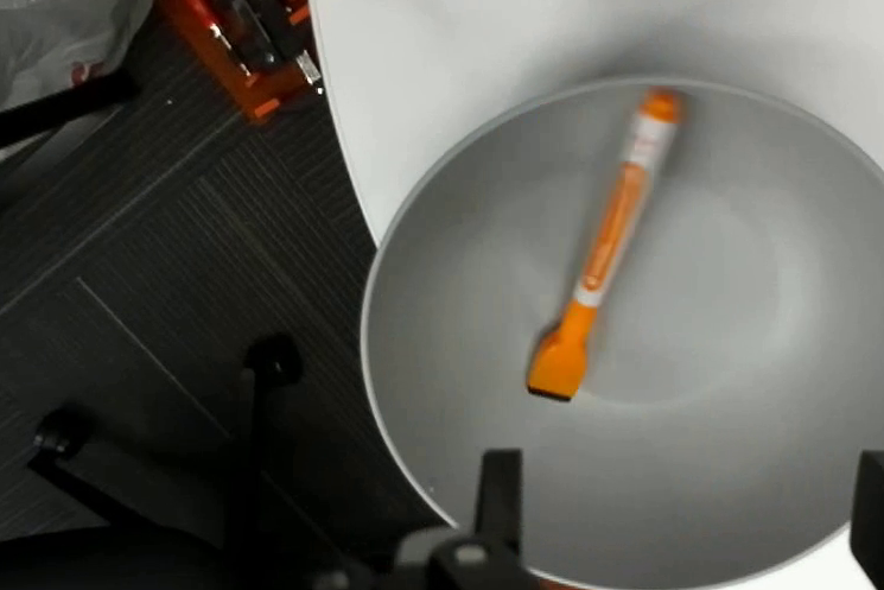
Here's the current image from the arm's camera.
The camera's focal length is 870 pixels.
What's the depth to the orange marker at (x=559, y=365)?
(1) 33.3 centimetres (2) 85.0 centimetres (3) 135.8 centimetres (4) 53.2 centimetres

(1) 33.3 centimetres

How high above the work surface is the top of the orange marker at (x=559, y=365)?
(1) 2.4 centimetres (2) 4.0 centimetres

(1) 2.4 centimetres

